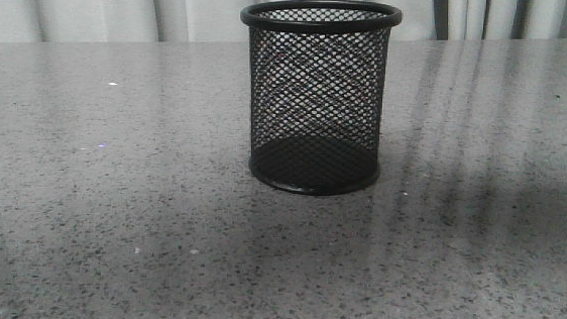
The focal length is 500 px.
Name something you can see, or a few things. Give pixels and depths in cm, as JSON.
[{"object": "black mesh pen bucket", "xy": [319, 73], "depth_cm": 25.3}]
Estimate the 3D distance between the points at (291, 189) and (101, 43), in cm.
52.1
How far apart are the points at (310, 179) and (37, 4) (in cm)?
57.0
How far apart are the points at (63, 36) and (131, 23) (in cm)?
11.9
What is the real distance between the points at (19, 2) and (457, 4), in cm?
58.0
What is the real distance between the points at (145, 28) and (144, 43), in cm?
2.0
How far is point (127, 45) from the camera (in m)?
0.672
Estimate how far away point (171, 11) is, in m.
0.702
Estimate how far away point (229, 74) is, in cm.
69.0
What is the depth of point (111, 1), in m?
0.647
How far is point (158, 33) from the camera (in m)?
0.710
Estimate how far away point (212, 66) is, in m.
0.686
